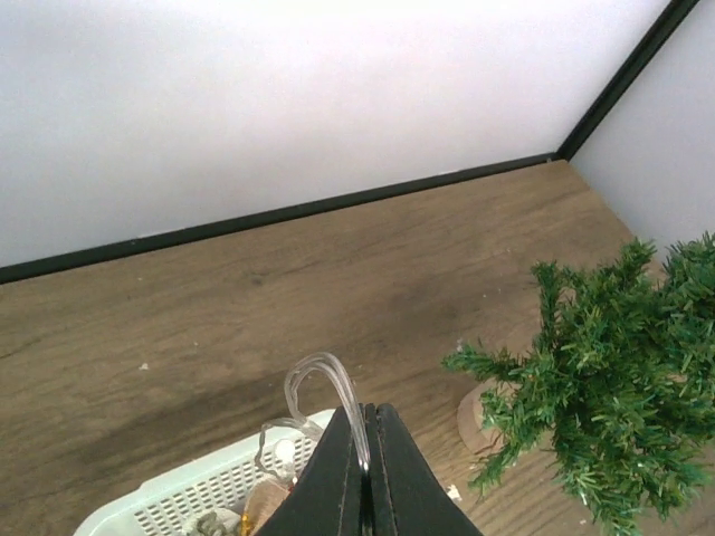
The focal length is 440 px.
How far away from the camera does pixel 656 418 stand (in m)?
0.33

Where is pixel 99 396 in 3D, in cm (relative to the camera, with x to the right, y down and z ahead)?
(-29.7, 14.2, 49.1)

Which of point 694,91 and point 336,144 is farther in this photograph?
point 694,91

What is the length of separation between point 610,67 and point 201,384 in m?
0.91

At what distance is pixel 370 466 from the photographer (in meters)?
0.07

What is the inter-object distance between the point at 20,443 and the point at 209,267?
285mm

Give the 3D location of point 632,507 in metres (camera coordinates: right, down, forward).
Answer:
(0.221, 0.193, 0.353)

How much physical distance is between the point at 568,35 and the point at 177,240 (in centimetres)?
69.4

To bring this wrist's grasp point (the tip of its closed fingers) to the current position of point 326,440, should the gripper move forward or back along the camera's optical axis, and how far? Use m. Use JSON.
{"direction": "back", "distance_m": 0.021}

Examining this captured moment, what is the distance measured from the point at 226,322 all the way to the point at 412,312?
26.5 cm

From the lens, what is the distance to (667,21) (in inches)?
29.95

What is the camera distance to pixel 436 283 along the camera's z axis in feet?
2.27

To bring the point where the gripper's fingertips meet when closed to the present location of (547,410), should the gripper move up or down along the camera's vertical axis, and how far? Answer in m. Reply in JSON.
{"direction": "down", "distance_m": 0.078}

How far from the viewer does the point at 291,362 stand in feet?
1.85

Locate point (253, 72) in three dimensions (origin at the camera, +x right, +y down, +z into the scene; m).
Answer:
(-0.126, -0.231, 0.503)

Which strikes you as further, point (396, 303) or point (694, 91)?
point (694, 91)

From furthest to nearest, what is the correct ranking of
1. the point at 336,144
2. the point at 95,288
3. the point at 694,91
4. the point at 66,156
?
the point at 694,91 → the point at 336,144 → the point at 95,288 → the point at 66,156

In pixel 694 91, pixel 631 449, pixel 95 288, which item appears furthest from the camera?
pixel 694 91

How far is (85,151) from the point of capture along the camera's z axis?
488 millimetres

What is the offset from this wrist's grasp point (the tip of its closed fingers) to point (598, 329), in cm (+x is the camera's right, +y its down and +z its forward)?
(17.4, 0.8, 22.6)

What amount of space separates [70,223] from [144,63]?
24.8 cm

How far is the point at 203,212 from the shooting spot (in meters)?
0.66

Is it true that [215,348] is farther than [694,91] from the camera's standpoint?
No

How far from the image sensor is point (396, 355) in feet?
1.99

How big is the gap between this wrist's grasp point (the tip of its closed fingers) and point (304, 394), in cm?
47.1

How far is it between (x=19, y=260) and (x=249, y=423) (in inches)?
14.94

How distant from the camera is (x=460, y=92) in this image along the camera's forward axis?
69.4cm
